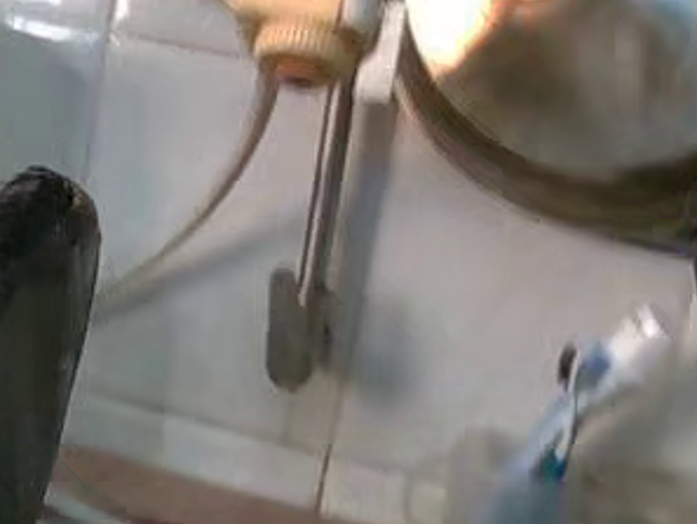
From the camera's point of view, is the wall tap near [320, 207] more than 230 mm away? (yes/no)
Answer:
yes
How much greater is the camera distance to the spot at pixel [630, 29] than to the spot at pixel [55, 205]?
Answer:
With the spot at pixel [55, 205] set to zero depth, the spot at pixel [630, 29] sits at 380 mm.
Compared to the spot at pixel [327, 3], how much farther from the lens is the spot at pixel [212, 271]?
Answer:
The spot at pixel [212, 271] sits deeper in the scene than the spot at pixel [327, 3], by 237 mm.
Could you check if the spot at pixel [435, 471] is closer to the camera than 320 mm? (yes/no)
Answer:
no
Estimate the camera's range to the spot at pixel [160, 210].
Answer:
Measured from the camera, the spot at pixel [160, 210] is 603 mm away.
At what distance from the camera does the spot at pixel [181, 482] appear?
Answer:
From where the picture was taken, the spot at pixel [181, 482] is about 621 mm away.
